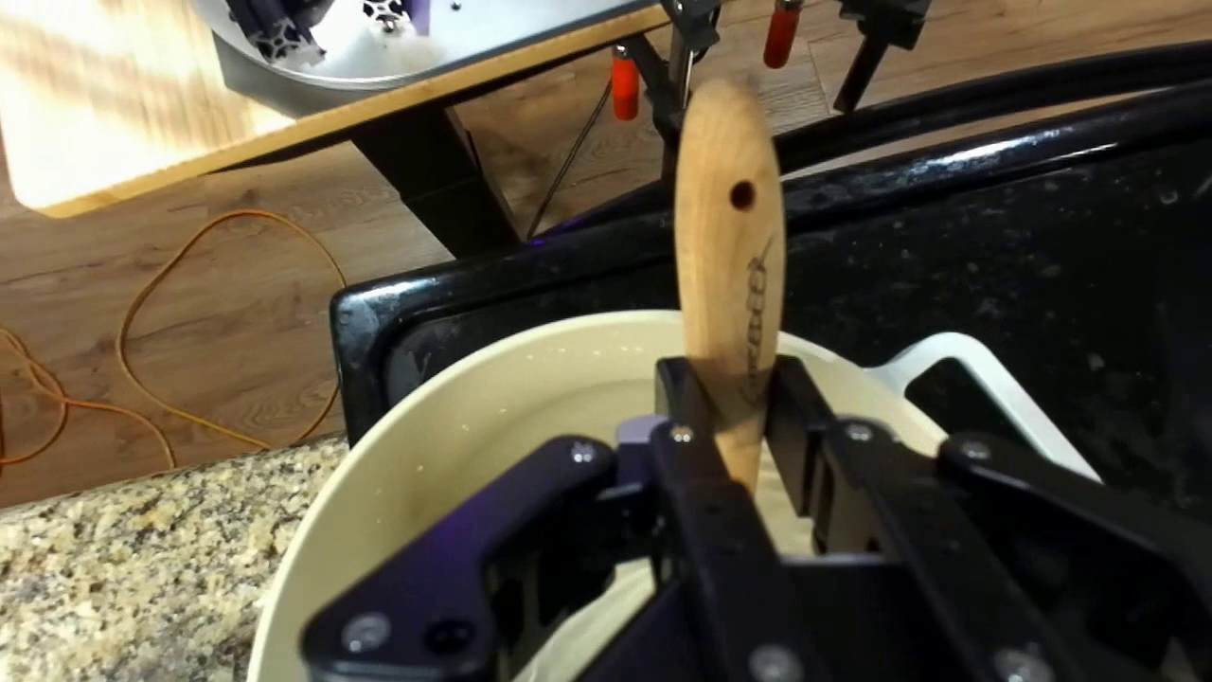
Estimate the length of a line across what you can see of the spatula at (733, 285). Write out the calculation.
Actual size ≈ 2.4 cm
Edge pixels: (678, 285), (785, 285)
Size in the image = 785 - 678 = 107 px
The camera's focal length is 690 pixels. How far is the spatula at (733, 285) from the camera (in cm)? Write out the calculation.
Distance = focal length * actual size / size in the image = 690 * 2.4 / 107 = 15.5 cm
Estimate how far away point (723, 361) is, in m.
0.161
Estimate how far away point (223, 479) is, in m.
0.396
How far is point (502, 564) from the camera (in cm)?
9.6
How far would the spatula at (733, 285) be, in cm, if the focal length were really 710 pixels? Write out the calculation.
Distance = focal length * actual size / size in the image = 710 * 2.4 / 107 = 15.9 cm
